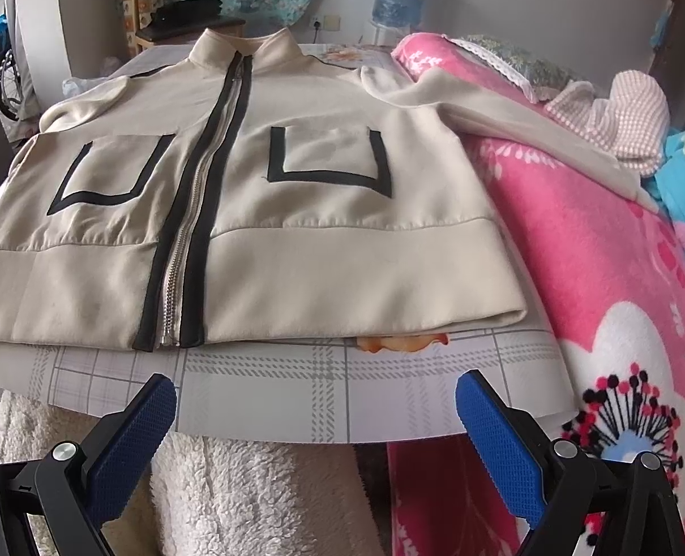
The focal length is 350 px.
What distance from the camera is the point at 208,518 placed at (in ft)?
0.468

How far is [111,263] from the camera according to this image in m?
0.205

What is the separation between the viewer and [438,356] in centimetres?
19.5

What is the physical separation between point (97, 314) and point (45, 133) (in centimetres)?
27.9

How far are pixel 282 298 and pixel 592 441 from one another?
22.5 centimetres

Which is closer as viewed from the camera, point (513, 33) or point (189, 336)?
point (189, 336)

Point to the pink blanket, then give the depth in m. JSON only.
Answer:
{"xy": [592, 261], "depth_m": 0.231}

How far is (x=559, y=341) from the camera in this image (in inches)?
8.68

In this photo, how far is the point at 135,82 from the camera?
0.389 m

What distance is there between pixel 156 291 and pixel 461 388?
17.6 centimetres

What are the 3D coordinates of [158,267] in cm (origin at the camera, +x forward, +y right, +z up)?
(20.0, -11.7, 0.7)

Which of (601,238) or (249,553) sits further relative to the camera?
(601,238)

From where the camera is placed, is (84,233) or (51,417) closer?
(51,417)

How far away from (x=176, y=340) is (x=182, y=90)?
1.177 ft

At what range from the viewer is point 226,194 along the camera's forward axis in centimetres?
25.4

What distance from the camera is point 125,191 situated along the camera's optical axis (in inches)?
9.50

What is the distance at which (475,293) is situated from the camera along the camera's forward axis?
8.00 inches

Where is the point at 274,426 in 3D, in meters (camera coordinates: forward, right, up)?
(0.167, -0.035, -0.077)
